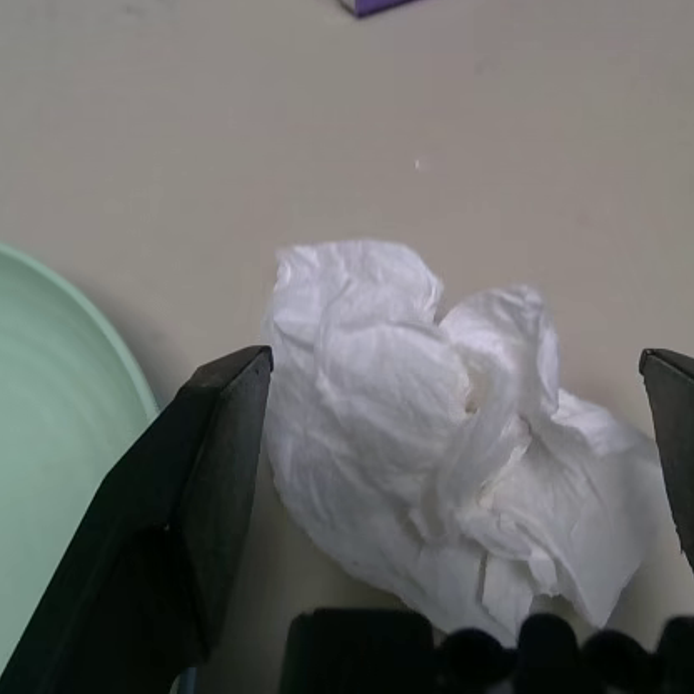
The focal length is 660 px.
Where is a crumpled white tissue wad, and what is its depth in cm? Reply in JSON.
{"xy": [444, 459], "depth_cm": 11.5}
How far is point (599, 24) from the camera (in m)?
0.236
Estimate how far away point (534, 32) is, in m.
0.237
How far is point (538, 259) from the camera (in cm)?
18.4
